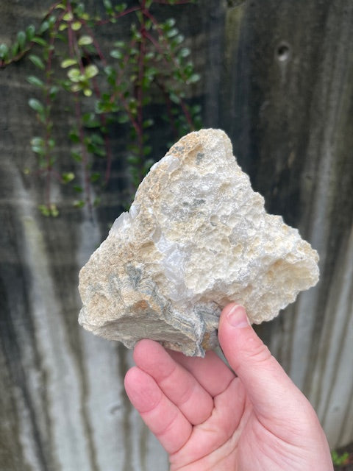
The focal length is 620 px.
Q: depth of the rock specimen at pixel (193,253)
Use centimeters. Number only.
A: 32.4
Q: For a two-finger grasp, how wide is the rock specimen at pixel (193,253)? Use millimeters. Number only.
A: 113
